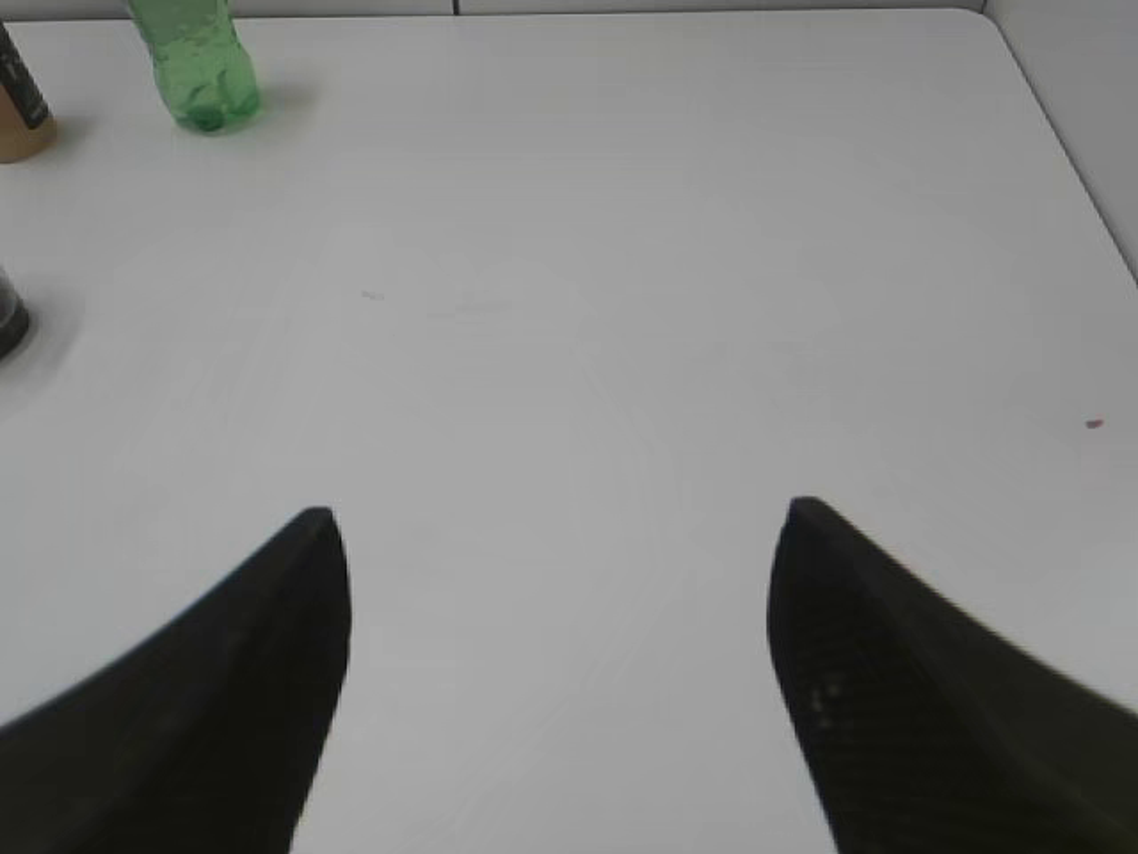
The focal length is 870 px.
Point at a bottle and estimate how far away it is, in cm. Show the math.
Location: (203, 70)
Edges: (156, 71), (239, 40)
Apparent size = √((239 - 156)² + (71 - 40)²) = 89 px
True size ≈ 5.2 cm
Depth = focal length · true size / apparent size = 870 · 5.2 / 89 = 50.8 cm
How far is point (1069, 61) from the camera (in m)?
0.530
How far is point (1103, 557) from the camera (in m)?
0.367
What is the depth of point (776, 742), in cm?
32.6
